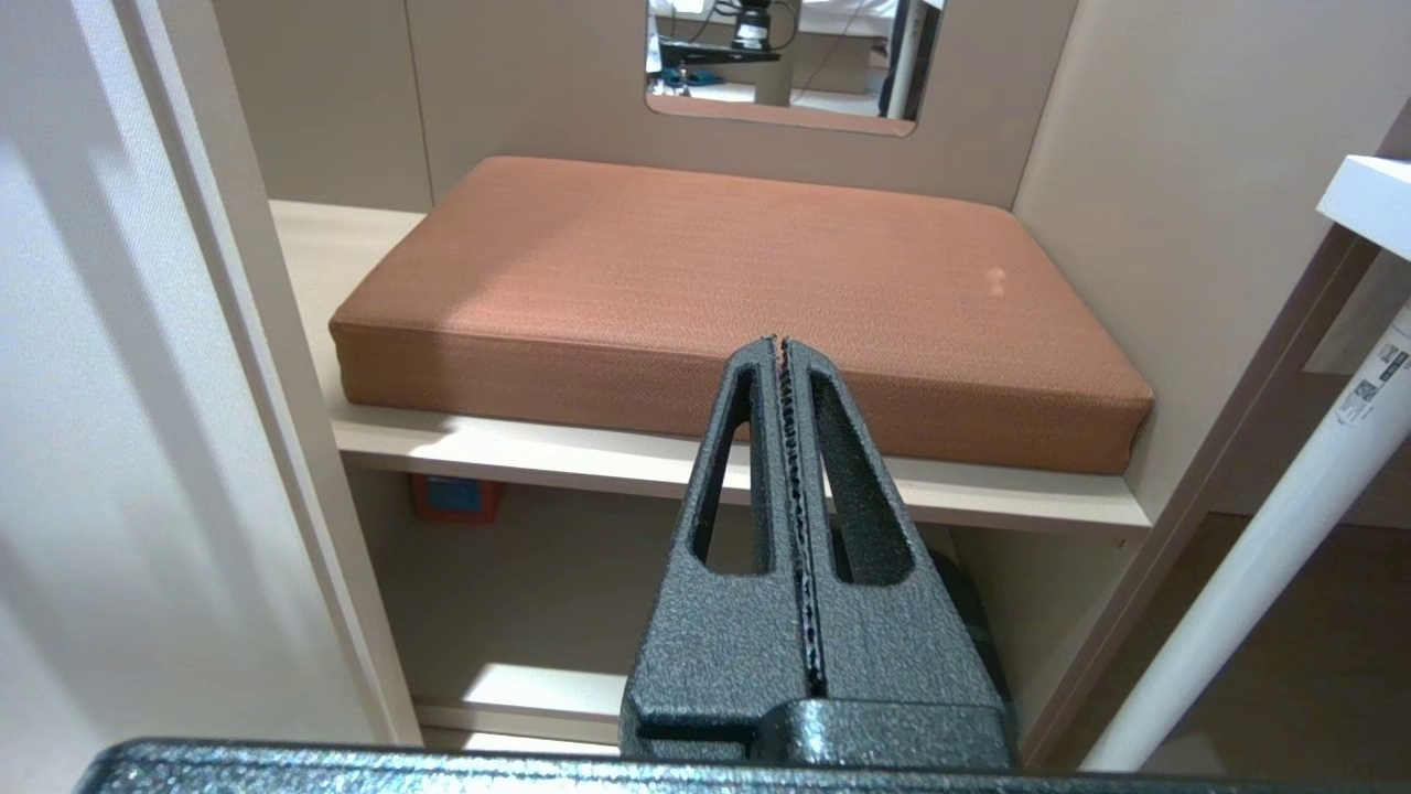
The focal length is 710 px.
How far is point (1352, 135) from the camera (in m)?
0.424
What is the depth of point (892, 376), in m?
0.576
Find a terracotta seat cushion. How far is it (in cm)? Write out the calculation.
Location: (729, 288)
Opposite edges: (369, 274), (1115, 344)
Apparent size = √((1115 − 369)² + (344 − 274)²) = 749 px
Real size ≈ 67.3 cm
Distance = focal length × real size / apparent size = 710 × 67.3 / 749 = 63.8 cm
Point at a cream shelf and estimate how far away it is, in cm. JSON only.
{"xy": [552, 447], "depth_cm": 59.8}
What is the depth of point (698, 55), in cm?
86.4
